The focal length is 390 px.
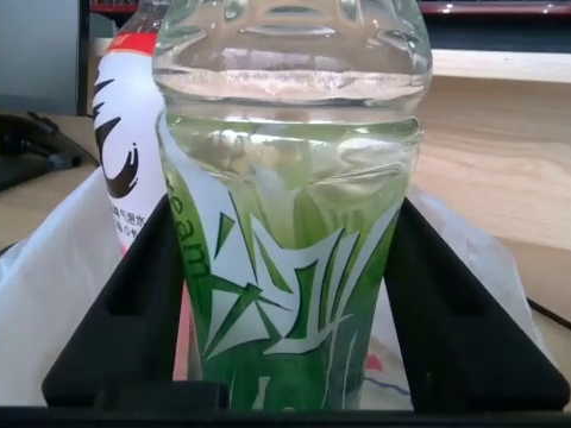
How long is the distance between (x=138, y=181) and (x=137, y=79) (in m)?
0.037

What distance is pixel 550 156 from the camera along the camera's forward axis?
1.319 feet

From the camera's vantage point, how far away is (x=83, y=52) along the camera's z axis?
380 millimetres

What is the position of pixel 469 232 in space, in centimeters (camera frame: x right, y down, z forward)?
(12.1, 1.2, 27.0)

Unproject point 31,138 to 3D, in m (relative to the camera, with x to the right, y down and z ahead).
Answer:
(-0.397, -0.118, 0.577)

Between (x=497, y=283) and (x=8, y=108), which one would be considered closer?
(x=497, y=283)

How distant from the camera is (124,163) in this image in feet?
0.469

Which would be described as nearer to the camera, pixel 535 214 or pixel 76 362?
pixel 76 362

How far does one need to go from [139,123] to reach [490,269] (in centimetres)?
21.6

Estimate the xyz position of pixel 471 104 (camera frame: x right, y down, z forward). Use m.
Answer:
(0.185, -0.110, 0.405)

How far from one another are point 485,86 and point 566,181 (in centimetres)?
12.3

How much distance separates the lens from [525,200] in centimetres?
42.3

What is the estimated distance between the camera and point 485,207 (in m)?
0.438

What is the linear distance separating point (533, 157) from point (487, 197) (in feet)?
0.187

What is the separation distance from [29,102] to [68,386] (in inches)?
16.92

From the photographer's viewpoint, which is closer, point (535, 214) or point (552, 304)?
point (552, 304)

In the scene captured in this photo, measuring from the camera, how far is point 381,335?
0.867 ft

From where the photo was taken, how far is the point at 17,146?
573mm

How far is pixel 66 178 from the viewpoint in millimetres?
511

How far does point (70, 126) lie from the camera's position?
1.923 ft

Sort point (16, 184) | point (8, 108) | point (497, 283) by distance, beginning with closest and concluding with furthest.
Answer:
point (497, 283) → point (8, 108) → point (16, 184)

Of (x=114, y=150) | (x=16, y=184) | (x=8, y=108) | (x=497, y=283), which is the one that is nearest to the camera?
(x=114, y=150)
